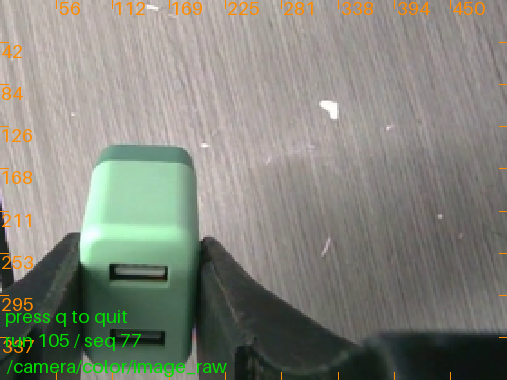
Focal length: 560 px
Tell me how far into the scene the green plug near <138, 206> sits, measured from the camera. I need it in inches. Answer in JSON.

{"result_in": 4.7}

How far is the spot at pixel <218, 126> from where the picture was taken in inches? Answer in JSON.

{"result_in": 11.1}

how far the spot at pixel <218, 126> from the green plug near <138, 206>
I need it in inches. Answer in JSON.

{"result_in": 6.5}

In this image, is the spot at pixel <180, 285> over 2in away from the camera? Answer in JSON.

{"result": true}

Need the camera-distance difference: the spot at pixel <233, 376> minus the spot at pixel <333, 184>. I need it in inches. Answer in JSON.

{"result_in": -7.8}

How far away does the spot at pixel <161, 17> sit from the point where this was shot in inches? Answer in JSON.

{"result_in": 11.3}

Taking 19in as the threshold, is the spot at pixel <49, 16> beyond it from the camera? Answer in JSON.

{"result": false}

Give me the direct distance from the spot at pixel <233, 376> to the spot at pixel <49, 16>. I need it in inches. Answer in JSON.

{"result_in": 11.0}

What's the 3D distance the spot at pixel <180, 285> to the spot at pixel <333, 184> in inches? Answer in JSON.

{"result_in": 6.5}

